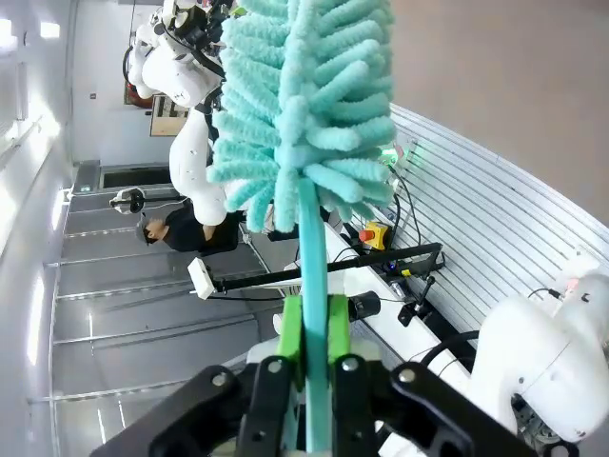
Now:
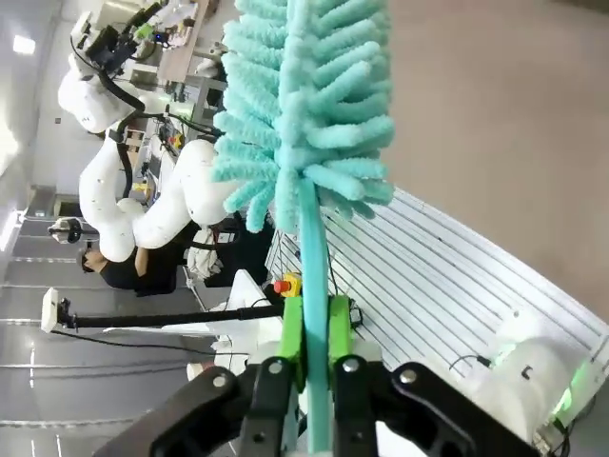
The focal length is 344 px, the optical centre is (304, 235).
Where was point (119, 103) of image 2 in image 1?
[210, 78]
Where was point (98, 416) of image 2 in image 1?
[168, 376]
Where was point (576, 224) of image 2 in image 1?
out of view
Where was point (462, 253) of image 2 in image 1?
[533, 202]
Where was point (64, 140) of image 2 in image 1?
[101, 114]
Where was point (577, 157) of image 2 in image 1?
out of view
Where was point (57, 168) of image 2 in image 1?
[98, 141]
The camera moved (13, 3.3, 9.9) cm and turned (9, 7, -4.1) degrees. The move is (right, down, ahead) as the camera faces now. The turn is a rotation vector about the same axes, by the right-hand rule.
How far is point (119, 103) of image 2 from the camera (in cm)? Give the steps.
Same point in image 1: (210, 78)
Lens distortion: too large to triangulate
Estimated depth ~ 66.8 cm
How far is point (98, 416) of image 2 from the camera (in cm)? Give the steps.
Same point in image 1: (168, 376)
Lens distortion: too large to triangulate
Estimated depth ~ 269.9 cm
